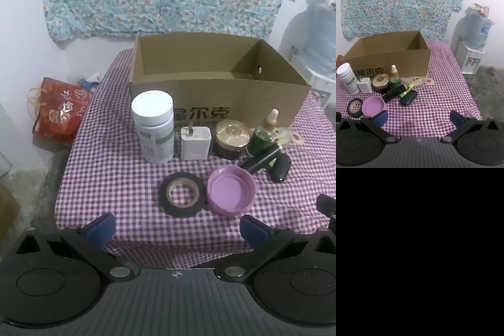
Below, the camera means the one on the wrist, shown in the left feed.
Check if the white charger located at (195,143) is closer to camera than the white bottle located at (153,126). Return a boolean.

false

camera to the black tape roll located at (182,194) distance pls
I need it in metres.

0.268

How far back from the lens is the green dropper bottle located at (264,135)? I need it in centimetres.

26.2

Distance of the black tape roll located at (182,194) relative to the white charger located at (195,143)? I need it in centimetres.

7.4

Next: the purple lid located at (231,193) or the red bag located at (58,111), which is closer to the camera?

purple lid

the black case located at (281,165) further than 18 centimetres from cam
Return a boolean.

true

